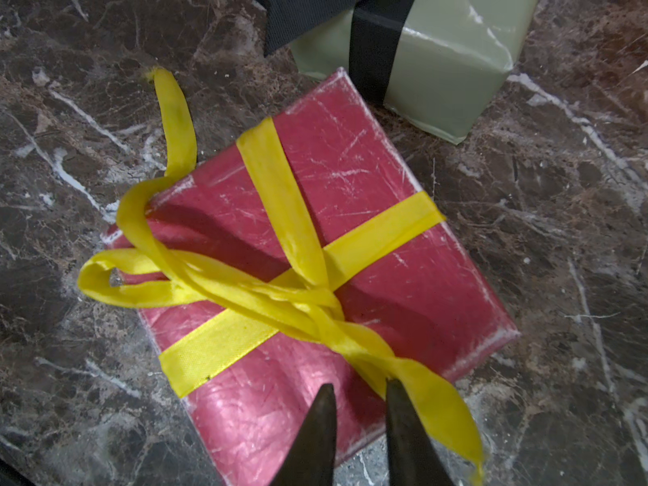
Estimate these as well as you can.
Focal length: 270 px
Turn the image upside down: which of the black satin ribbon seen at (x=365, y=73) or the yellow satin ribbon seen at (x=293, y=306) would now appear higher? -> the yellow satin ribbon
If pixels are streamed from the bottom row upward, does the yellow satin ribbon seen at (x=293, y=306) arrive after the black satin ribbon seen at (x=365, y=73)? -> no
